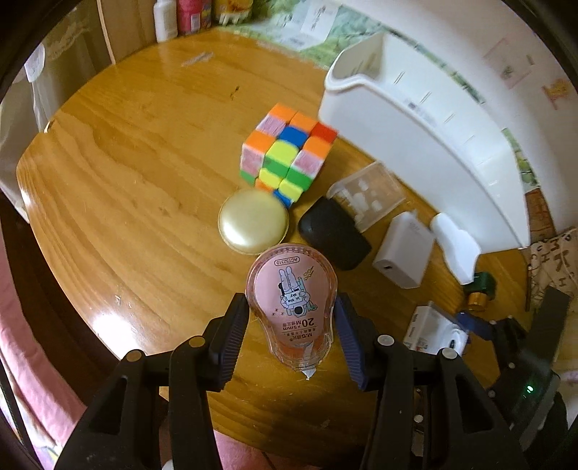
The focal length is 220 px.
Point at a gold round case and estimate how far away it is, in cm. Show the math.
Pixel: (253, 226)
Edge pixels: (221, 238), (282, 203)
Apparent size = sqrt((282 - 221)^2 + (238 - 203)^2) = 70 px
True size ≈ 5.4 cm
Distance from the camera = focal length * true size / apparent size = 220 * 5.4 / 70 = 17.0 cm
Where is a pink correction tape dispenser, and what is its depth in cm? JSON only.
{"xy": [292, 302], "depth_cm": 10.7}
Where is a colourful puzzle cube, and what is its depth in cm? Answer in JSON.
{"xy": [287, 156], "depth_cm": 14.2}
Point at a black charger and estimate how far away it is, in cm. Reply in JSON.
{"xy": [332, 239], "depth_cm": 16.8}
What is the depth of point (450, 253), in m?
0.21
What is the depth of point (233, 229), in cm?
16.1
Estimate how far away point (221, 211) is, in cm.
16.4
